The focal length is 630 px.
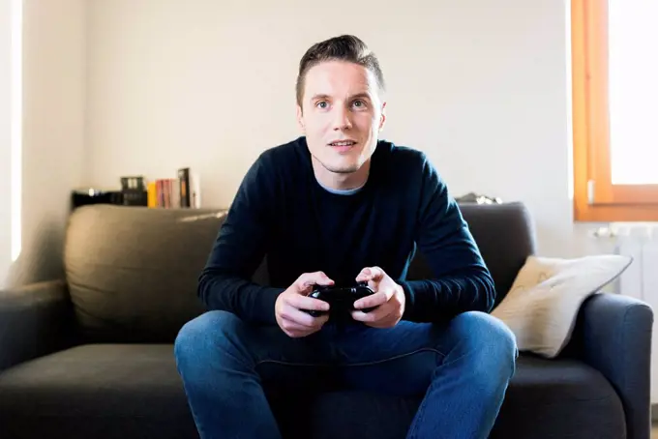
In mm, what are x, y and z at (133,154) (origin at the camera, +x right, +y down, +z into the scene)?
(-801, -267, 2564)

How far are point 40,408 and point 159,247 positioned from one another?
0.71m

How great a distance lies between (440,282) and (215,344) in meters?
0.51

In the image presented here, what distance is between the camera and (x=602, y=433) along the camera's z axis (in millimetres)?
1478

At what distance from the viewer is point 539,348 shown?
176 cm

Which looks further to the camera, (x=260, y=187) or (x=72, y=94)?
(x=72, y=94)

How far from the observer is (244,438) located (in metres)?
1.19

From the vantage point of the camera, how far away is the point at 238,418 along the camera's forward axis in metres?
1.19

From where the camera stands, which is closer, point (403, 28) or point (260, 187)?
point (260, 187)

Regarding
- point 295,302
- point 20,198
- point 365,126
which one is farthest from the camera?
point 20,198

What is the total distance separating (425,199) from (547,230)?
1.23 m

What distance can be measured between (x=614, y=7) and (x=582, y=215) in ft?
2.94

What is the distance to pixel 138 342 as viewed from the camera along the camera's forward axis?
2066mm

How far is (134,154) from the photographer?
2.56m

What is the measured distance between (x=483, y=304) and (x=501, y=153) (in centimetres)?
127

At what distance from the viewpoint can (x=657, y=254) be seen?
241 centimetres

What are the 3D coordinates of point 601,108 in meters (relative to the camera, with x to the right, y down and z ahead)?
(1.13, -0.46, 2.60)

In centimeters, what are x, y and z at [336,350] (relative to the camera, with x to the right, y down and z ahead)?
(2, 29, 139)

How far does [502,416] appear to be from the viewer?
4.76 ft

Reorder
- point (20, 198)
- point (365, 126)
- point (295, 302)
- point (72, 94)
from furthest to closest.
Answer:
point (72, 94) > point (20, 198) > point (365, 126) > point (295, 302)

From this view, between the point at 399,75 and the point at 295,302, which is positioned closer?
the point at 295,302

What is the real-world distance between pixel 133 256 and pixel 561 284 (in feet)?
4.47

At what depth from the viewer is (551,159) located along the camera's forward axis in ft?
8.34
